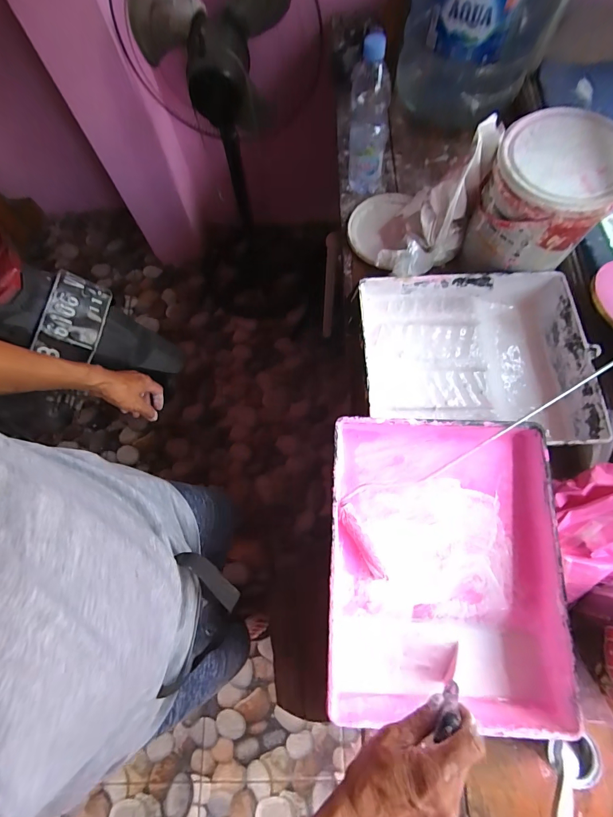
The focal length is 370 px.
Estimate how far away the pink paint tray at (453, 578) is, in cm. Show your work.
Edge pixels: (485, 424), (487, 736)
True size ≈ 40.7 cm
Size in pixels = √((487 - 485)² + (736 - 424)²) = 312 px
Distance = focal length · true size / size in pixels = 370 · 40.7 / 312 = 48.3 cm
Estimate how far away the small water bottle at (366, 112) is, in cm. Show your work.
Edge pixels: (374, 30), (364, 196)
True size ≈ 30.0 cm
Size in pixels = √((374 - 364)² + (196 - 30)²) = 166 px
Distance = focal length · true size / size in pixels = 370 · 30.0 / 166 = 66.9 cm
